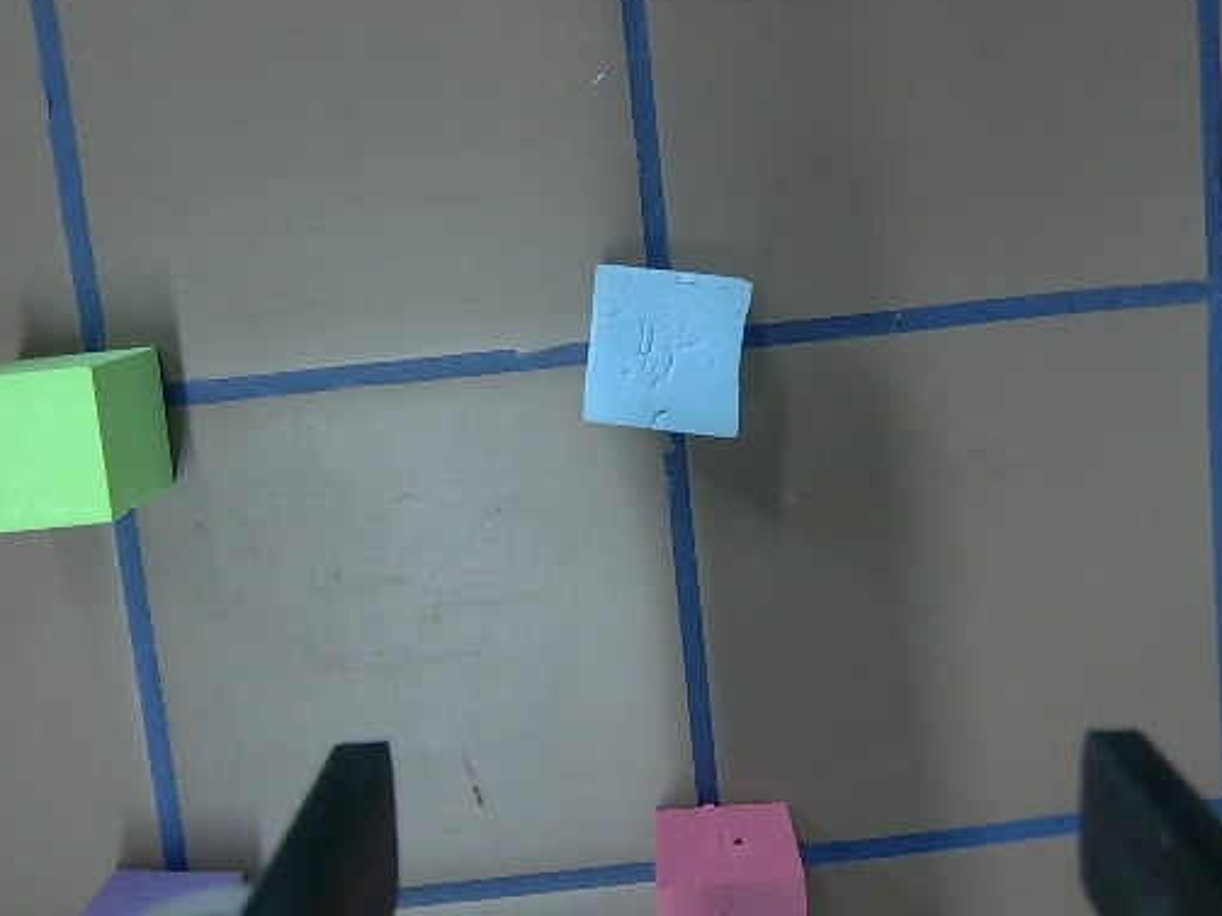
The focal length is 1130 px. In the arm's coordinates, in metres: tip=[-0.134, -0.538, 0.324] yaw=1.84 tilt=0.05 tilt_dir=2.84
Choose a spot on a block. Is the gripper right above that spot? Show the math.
Block: at (57, 438)
Spot straight below the gripper: (656, 438)
Gap right in the picture ≈ -0.225 m
Gap up in the picture ≈ 0.013 m
Picture right, in the arm's axes = (cos(yaw), sin(yaw)) = (cos(1.84), sin(1.84)) = (-0.266, 0.964)
Picture up, in the arm's axes = (-sin(yaw), cos(yaw)) = (-0.964, -0.266)
Move = gap right × picture right + gap up × picture up = -0.225 × (-0.266, 0.964) + 0.013 × (-0.964, -0.266) = (0.047, -0.220) m
New position = tip + move = (-0.134, -0.538) + (0.047, -0.220) = (-0.087, -0.758) m
Distance to move = √(0.047² + (-0.220)²) = 0.225 m
Lined up (within 0.02 m)? 0.225 ≥ 0.02, so no
